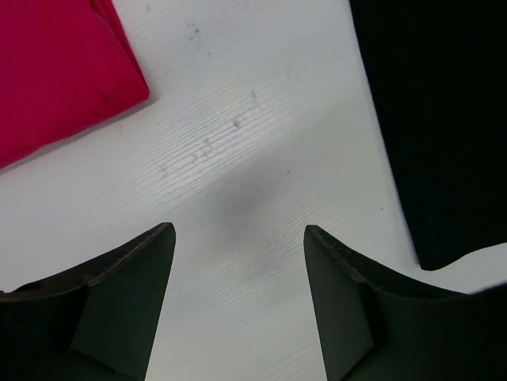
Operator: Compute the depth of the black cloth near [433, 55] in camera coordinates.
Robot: 26.7 cm.
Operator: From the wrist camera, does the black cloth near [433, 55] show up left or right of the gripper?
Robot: Right.
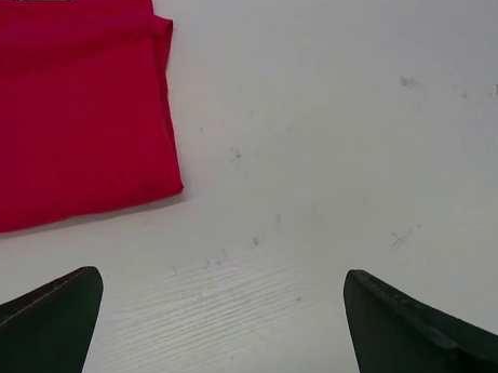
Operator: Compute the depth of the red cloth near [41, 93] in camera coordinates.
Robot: 38.5 cm.
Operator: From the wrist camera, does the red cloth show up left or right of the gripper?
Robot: Left.
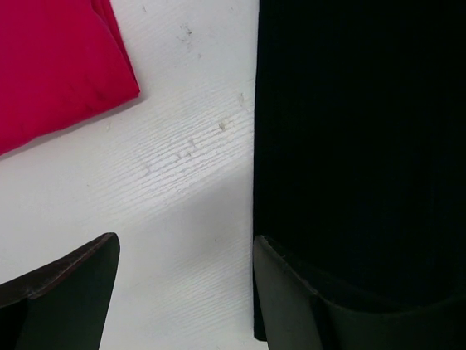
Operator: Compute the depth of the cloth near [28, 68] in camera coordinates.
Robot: 26.0 cm.
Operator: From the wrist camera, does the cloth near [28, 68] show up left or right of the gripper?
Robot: Left.
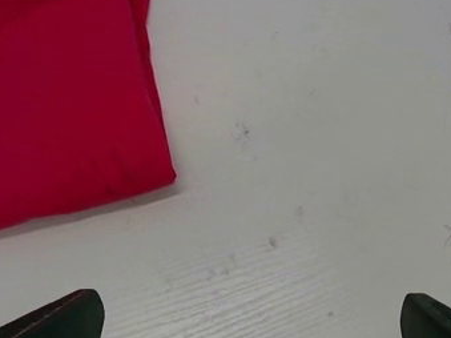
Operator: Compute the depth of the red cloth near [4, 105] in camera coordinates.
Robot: 34.6 cm.
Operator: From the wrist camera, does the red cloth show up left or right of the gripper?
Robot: Left.
